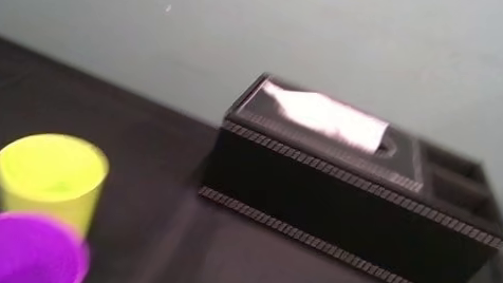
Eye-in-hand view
Query: How long is the black tissue box physically?
a: 125 mm b: 34 mm c: 237 mm d: 65 mm
Result: c
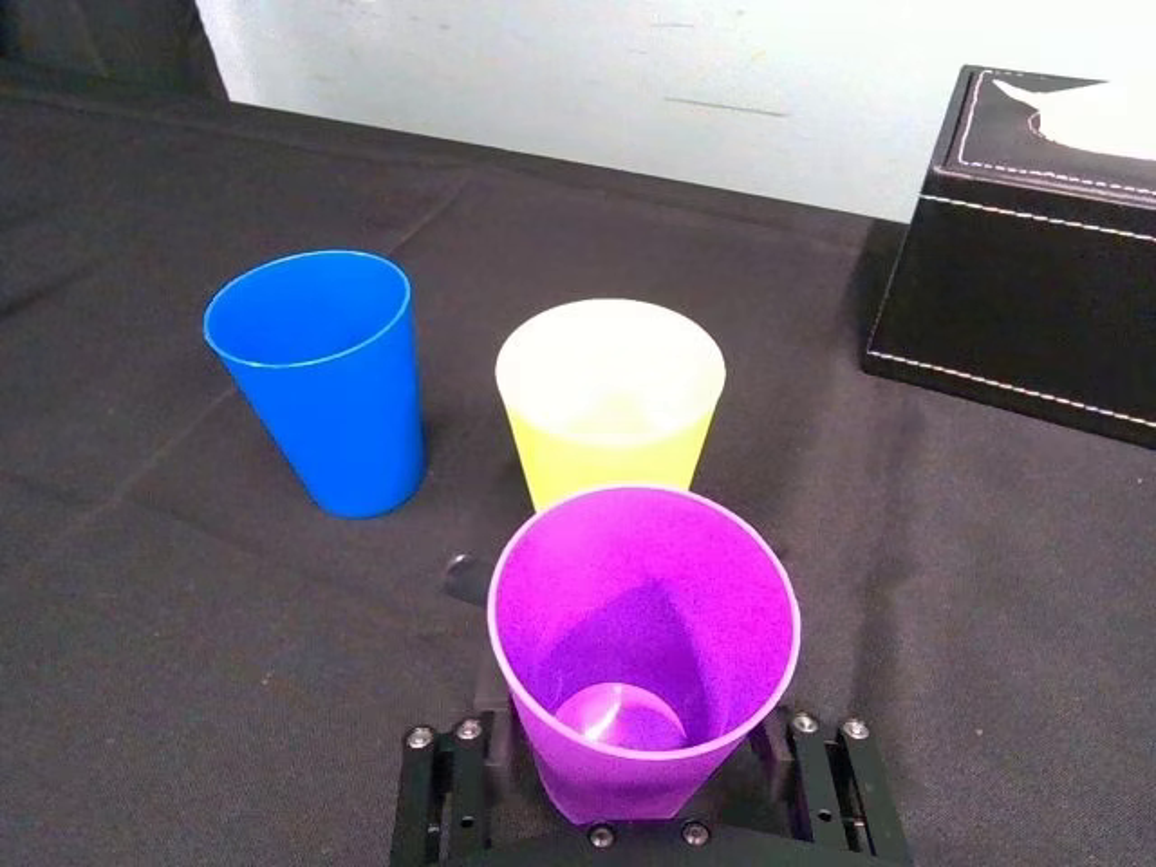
Query: How long is the blue cup at <320, 380> physically?
a: 181 mm b: 92 mm
Result: b
